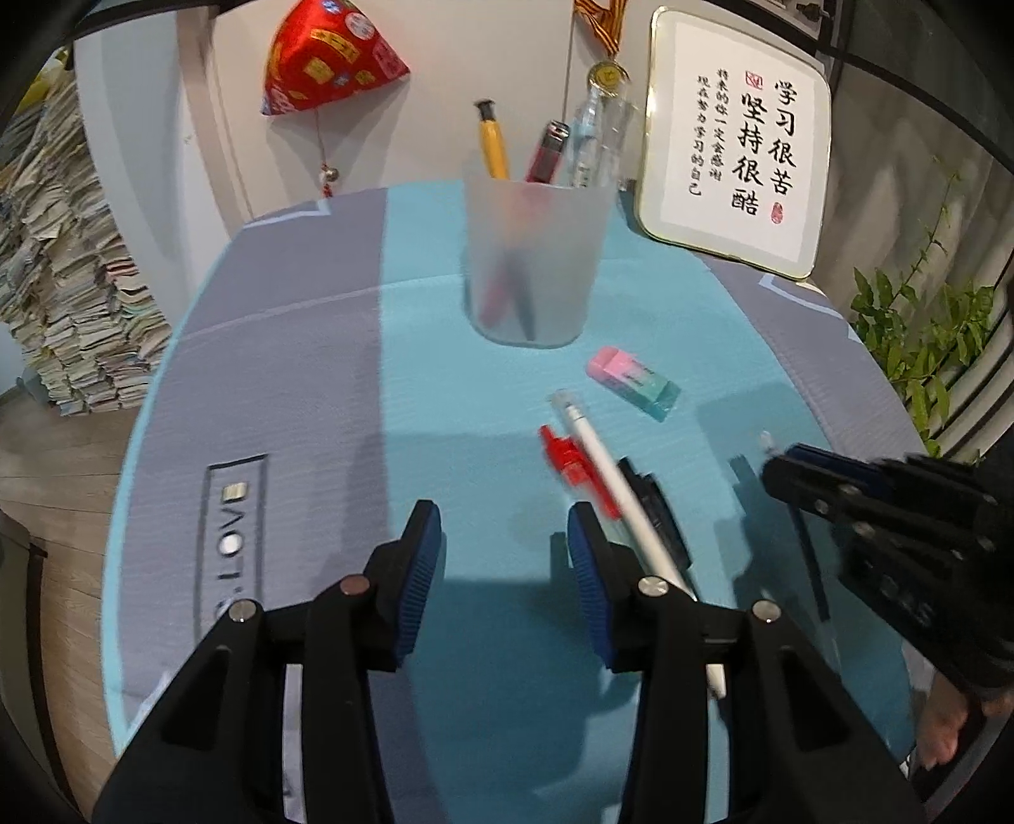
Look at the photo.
Tell me the distance from the viewpoint to the blue mat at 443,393. Give it in cm.
19.0 cm.
Which is closer to the camera if you compare the framed calligraphy board and the black pen at 656,519?
The black pen.
Give the depth of the white pen at 618,488 relative to the camera. Give it in cm.
15.4 cm.
The pink-and-green eraser length in cm?
4.8 cm.
Give the 3D distance separating the white pen at 618,488 and the red pen at 573,466. Give it in cm.
2.2 cm.
